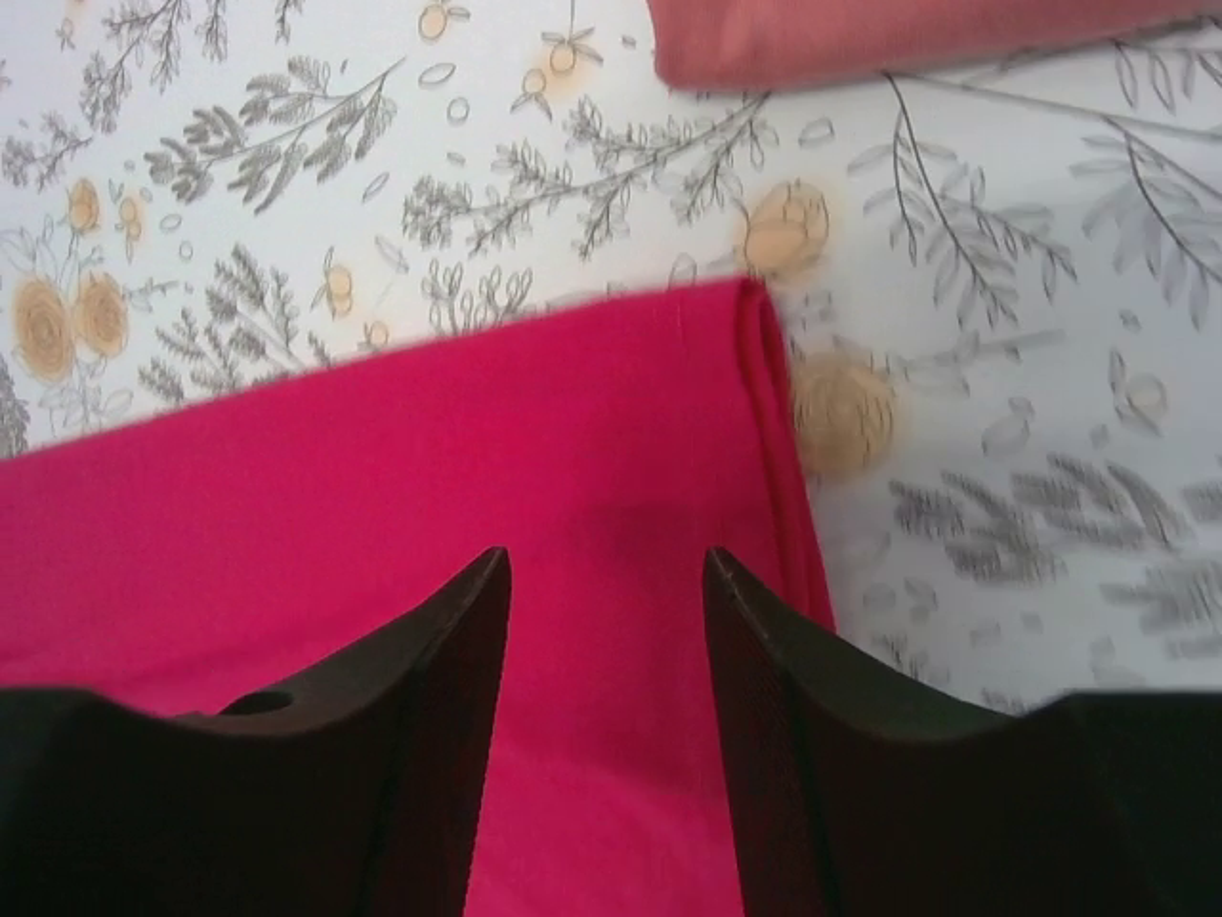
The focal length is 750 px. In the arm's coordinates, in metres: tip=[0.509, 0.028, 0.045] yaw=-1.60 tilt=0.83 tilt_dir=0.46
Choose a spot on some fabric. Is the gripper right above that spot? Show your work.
Fabric: at (197, 553)
Where the gripper would land: (670, 528)
Gap right in the image: about -0.174 m
Gap up in the image: about -0.027 m
Image right, in the arm's axes = (cos(yaw), sin(yaw)) = (cos(-1.60), sin(-1.60)) = (-0.029, -1.000)
Image up, in the arm's axes = (-sin(yaw), cos(yaw)) = (1.000, -0.029)
Move = gap right * image right + gap up * image up = -0.174 * (-0.029, -1.000) + (-0.027) * (1.000, -0.029) = (-0.022, 0.175) m
New position = tip + move = (0.509, 0.028) + (-0.022, 0.175) = (0.487, 0.203) m
Distance to move = sqrt((-0.022)^2 + 0.175^2) = 0.176 m
Lined up (within 0.02 m)? 0.176 >= 0.02, so no
